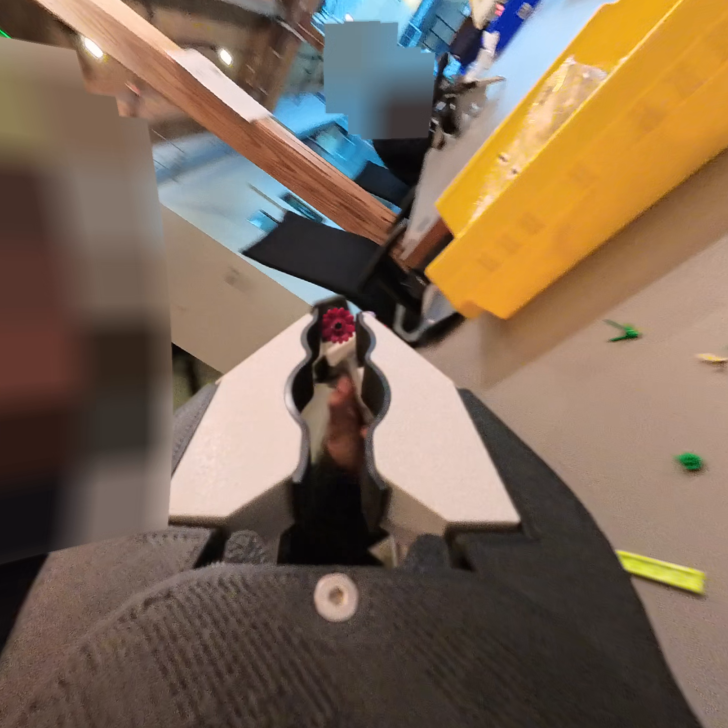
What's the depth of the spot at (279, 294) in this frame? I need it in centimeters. 436.0 cm
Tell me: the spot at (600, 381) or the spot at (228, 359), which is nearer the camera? The spot at (600, 381)
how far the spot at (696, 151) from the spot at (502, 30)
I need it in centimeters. 170.0 cm
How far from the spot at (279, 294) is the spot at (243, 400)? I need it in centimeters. 448.7 cm
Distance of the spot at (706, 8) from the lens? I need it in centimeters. 21.6 cm
